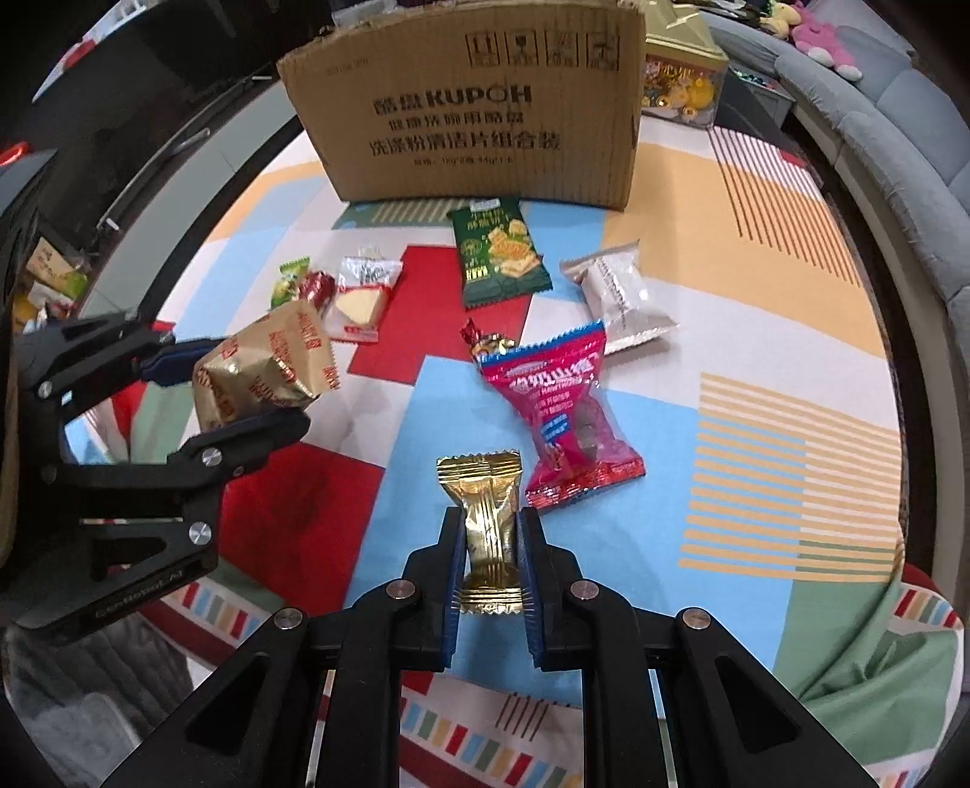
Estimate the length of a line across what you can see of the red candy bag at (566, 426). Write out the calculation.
Real span ≈ 6.6 cm
Endpoints: (541, 344), (587, 492)
Apparent span = √((587 - 541)² + (492 - 344)²) = 155 px
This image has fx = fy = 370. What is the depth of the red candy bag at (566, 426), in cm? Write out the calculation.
Depth = focal length · real span / apparent span = 370 · 6.6 / 155 = 15.8 cm
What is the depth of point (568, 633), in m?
0.066
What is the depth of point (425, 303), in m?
0.220
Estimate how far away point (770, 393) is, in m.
0.169
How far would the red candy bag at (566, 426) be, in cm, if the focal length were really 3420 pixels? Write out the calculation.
Depth = focal length · real span / apparent span = 3420 · 6.6 / 155 = 145.6 cm
